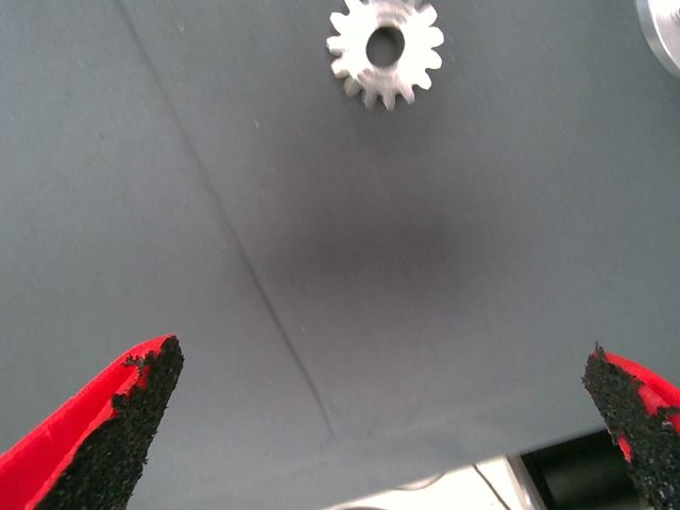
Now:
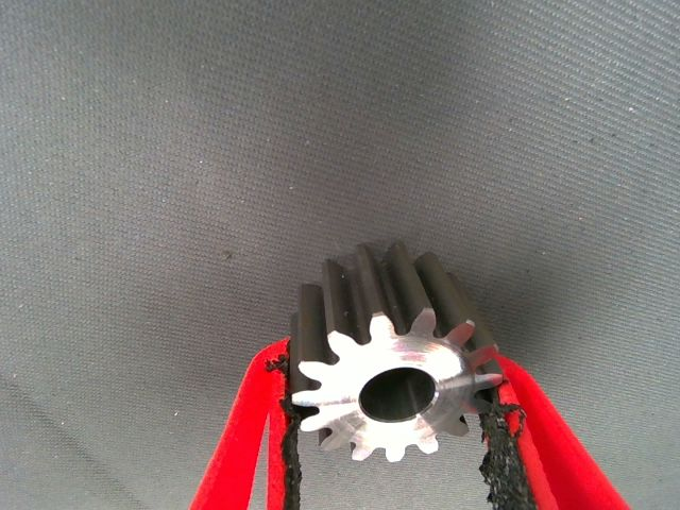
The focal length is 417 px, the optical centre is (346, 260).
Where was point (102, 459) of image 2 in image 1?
[206, 163]
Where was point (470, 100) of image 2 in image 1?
out of view
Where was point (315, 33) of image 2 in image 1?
out of view
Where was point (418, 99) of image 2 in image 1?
out of view
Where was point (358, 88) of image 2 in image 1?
out of view
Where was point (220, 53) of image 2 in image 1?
out of view
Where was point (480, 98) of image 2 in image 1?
out of view
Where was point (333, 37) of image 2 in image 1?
out of view
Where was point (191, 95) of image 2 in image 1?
out of view
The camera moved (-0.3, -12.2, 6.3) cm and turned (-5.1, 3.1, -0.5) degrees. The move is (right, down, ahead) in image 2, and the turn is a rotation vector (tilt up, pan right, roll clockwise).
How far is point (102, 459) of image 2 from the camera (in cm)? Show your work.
Match in image 1: (206, 163)
Lens distortion: small
Corrected for the turn = (206, 163) rotated by (5.1, -3.1, 0.5) degrees = (177, 119)
Parallax in y = 119 - 459 = -340 px
Pixels from centre = 119 - 260 = -141 px
Depth = (focal length * move down - pixels from centre * move ahead) / parallax = (417 * (-12.2) - (-141) * 6.3) / (-340) = (-5087.4 - (-888.3)) / (-340) = -4199.1 / (-340) = 12.4 cm
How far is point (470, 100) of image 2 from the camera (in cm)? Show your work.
Match in image 1: out of view, so can't triangulate
Estimated depth: about 8.2 cm
